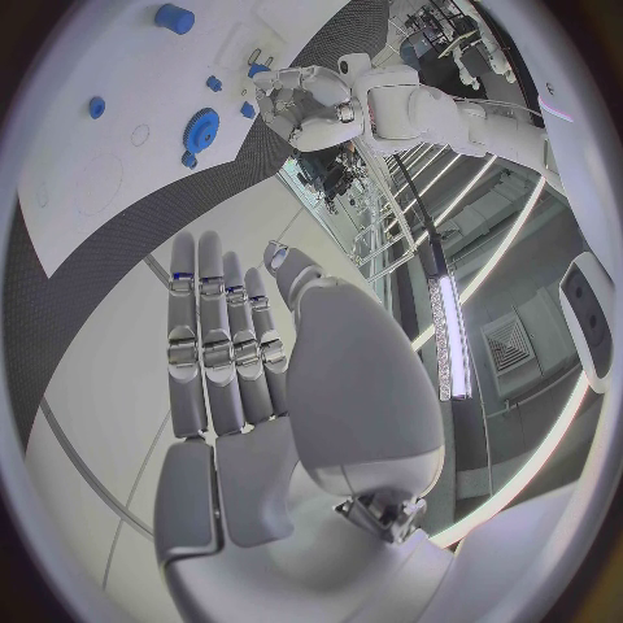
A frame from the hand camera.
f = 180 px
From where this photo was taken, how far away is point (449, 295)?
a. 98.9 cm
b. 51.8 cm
b. 51.8 cm
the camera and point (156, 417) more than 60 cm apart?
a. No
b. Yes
b. Yes
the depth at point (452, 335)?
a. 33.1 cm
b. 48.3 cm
b. 48.3 cm
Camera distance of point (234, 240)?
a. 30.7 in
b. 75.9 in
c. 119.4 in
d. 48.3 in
d. 48.3 in
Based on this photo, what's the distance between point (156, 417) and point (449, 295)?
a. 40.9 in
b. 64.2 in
b. 64.2 in
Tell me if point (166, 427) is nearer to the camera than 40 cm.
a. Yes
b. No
b. No
